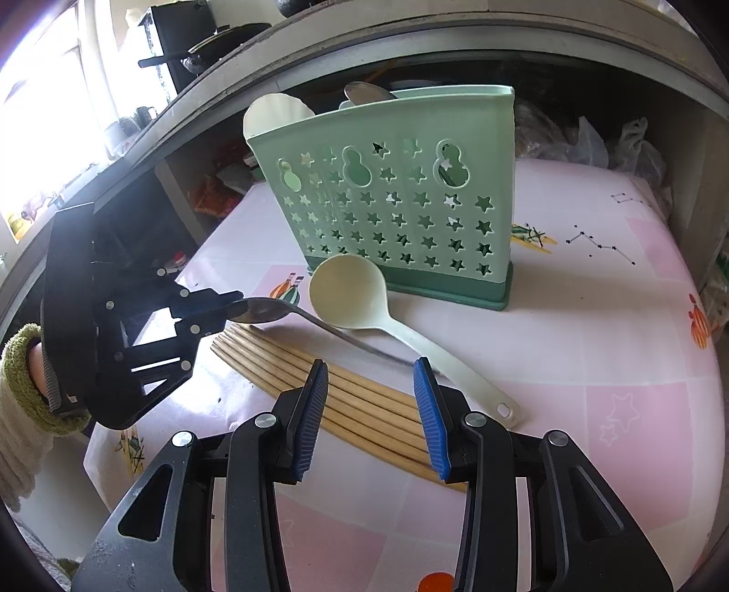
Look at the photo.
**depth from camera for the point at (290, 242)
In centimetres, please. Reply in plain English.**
Relative to the camera, the point at (290, 242) sits at a depth of 32.6 cm.

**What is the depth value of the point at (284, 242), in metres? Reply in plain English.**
The point at (284, 242) lies at roughly 0.330 m from the camera.

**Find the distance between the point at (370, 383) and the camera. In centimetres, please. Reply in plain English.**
The z-distance from the camera to the point at (370, 383) is 16.8 cm.

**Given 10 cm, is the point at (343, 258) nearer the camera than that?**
no

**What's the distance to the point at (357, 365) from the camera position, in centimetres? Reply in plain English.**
Measured from the camera, the point at (357, 365) is 18.7 cm away.

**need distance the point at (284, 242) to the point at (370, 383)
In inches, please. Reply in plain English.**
The point at (284, 242) and the point at (370, 383) sit about 9.1 in from each other.

